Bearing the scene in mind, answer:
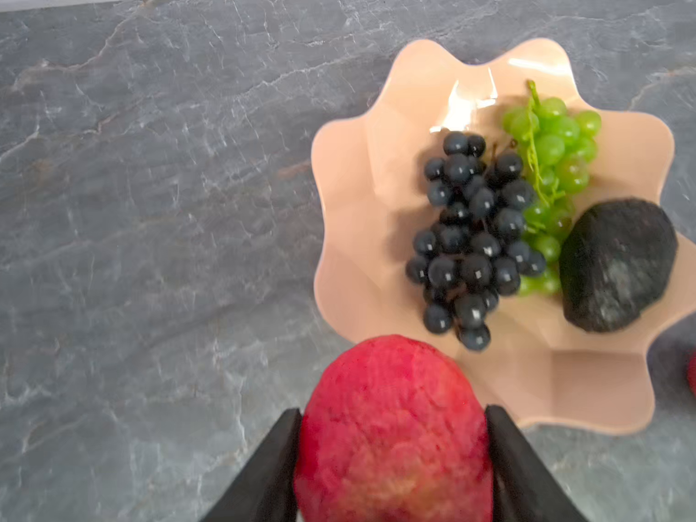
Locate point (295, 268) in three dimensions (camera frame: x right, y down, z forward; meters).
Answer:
(-0.038, 0.005, 0.248)

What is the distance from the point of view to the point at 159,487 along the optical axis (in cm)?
22.2

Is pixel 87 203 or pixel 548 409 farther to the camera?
pixel 87 203

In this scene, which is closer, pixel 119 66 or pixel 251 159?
pixel 251 159

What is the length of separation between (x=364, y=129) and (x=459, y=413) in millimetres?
187

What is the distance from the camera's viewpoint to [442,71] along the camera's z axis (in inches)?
8.56

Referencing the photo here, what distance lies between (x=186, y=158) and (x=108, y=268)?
98 millimetres

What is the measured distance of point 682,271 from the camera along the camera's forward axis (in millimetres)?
173

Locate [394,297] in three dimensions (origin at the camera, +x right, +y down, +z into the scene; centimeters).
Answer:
(3.4, 2.4, 21.4)

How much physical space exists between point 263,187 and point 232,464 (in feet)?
0.622

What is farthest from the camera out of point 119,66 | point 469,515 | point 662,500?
point 119,66

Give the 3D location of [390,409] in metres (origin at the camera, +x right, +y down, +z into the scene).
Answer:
(0.011, 0.034, 0.077)

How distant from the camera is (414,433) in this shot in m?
0.073

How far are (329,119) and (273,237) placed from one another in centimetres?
11.1

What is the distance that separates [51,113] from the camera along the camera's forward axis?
0.290m

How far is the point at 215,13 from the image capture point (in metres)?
0.308

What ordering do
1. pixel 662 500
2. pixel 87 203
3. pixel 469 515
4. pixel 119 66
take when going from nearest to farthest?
pixel 469 515 < pixel 662 500 < pixel 87 203 < pixel 119 66

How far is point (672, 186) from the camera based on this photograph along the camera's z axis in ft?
0.809

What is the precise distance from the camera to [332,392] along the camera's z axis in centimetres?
8.4

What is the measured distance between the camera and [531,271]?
7.34 inches

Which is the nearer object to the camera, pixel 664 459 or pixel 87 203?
pixel 664 459

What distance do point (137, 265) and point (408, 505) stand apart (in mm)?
258

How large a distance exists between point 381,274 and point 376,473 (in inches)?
6.02
